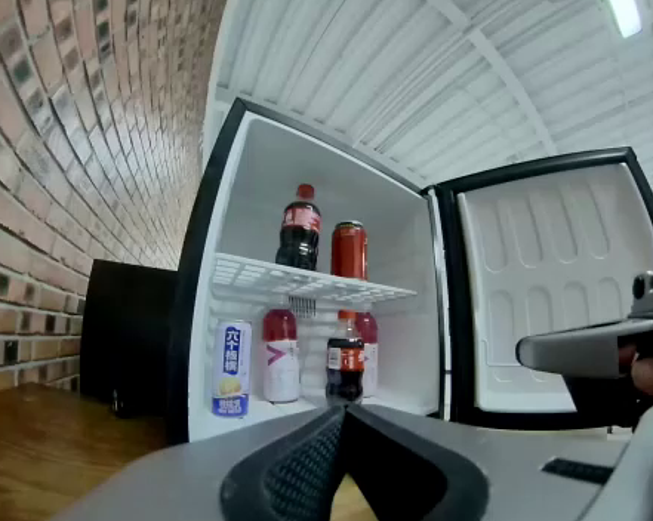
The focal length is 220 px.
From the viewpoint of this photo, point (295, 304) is 43.8 cm away.
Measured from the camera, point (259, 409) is 28.9 cm away.
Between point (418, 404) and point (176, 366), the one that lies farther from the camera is point (418, 404).
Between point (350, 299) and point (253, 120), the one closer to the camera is point (253, 120).
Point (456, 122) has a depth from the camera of 177.7 cm.
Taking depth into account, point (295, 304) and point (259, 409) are 20.7 cm apart.
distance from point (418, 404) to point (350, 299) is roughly 25.1 cm
